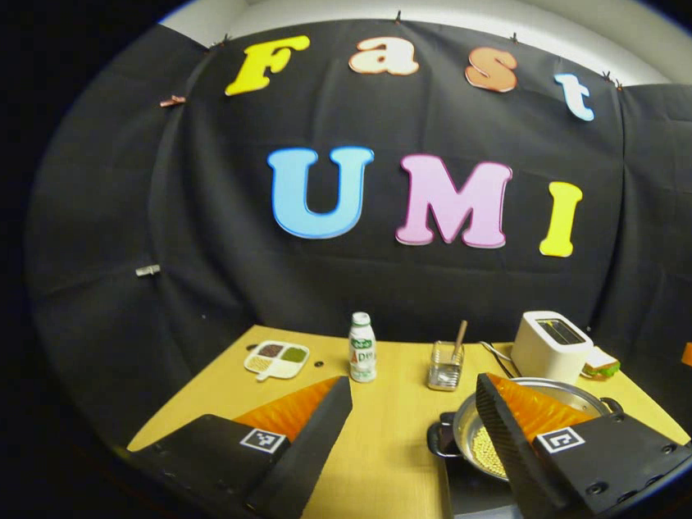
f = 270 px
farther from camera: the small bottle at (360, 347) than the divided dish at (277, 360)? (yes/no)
No.
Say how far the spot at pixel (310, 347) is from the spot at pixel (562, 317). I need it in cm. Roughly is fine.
Best guess: 74 centimetres.
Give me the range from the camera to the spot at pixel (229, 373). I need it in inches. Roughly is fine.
Depth: 24 inches.
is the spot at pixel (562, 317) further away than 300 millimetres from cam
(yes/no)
Yes.
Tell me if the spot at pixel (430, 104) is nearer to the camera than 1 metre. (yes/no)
Yes.
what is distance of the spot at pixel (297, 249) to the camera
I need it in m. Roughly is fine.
The camera is 0.85 metres from the spot at pixel (297, 249).
